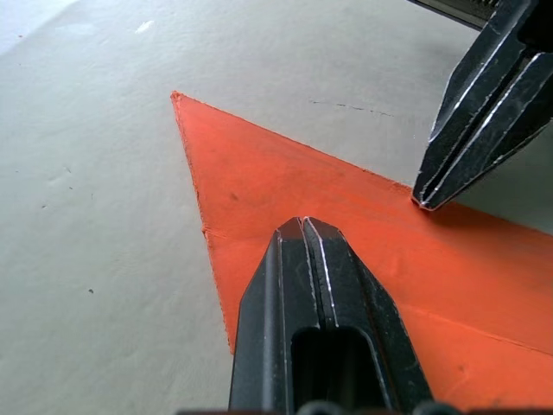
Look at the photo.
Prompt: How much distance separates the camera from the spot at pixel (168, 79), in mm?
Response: It's 143 mm away.

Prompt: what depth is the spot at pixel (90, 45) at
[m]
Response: Looks like 0.16 m.

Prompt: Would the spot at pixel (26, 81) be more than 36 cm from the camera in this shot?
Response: No

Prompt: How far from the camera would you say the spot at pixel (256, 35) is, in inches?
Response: About 6 in from the camera.

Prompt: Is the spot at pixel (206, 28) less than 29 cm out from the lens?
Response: Yes

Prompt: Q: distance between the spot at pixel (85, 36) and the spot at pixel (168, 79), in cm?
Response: Looks like 6 cm.

